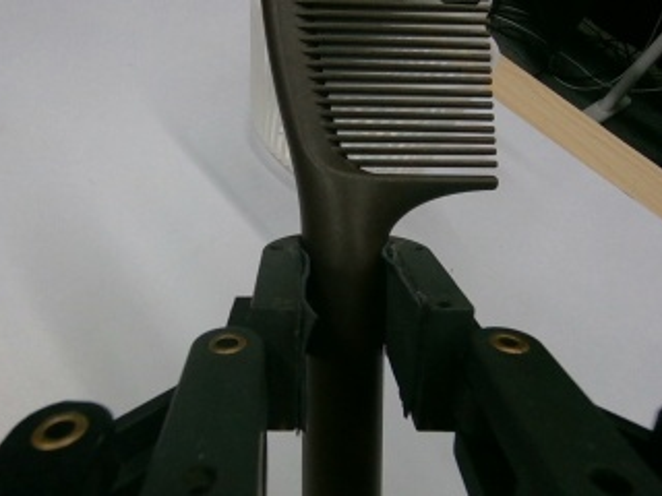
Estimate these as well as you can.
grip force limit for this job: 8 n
Input: How much distance separates the camera from the comb seen at column 354, row 257? A rough figure will do. Use a full sentence.
Output: The comb seen at column 354, row 257 has a depth from the camera of 92 mm.
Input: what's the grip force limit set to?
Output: the grip force limit is 8 n.
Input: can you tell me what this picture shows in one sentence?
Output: a dark two-jawed gripper is holding a wide-toothed comb upright by its handle over a plain white surface, with a strip of light wood off to the right.
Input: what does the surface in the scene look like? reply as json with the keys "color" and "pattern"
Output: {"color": "white", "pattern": "plain"}
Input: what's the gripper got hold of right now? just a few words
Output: the handle of a dark comb
